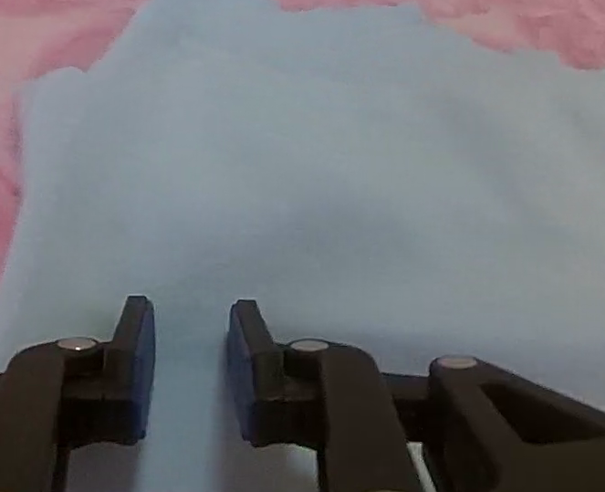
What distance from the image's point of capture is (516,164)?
240 mm

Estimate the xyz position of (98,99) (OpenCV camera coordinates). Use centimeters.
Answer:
(-6.6, -4.7, 20.9)

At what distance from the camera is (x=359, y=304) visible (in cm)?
18.5

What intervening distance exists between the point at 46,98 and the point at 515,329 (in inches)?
6.53

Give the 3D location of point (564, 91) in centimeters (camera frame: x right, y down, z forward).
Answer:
(11.9, -6.5, 28.4)

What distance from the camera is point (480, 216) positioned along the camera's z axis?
0.218m

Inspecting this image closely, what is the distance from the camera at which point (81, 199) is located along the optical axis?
0.594 feet

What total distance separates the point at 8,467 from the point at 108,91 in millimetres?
167

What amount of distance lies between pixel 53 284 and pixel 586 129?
21.9cm

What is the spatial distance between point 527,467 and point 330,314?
0.111 meters

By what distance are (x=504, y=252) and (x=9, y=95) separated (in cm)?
18.6

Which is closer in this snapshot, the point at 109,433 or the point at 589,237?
the point at 109,433

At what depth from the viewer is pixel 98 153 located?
0.193m

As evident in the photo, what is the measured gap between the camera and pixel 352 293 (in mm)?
186

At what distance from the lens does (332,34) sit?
268 mm

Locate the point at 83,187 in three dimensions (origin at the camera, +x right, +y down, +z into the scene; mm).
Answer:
(-61, -16, 184)

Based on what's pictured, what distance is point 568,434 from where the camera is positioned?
0.274 ft

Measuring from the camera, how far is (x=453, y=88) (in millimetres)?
261

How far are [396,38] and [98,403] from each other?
228 mm

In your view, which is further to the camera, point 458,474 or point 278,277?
point 278,277
